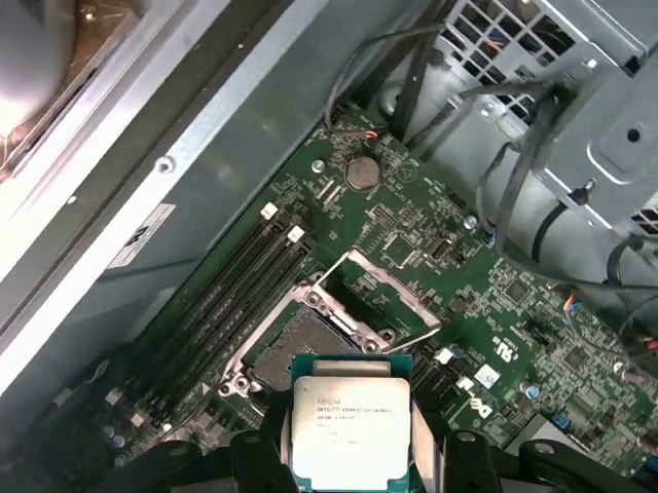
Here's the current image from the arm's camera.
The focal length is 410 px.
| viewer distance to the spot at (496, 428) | 264 mm |
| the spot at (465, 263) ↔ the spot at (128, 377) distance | 228 mm |
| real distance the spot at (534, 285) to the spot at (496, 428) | 97 mm |
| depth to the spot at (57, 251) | 107 mm |
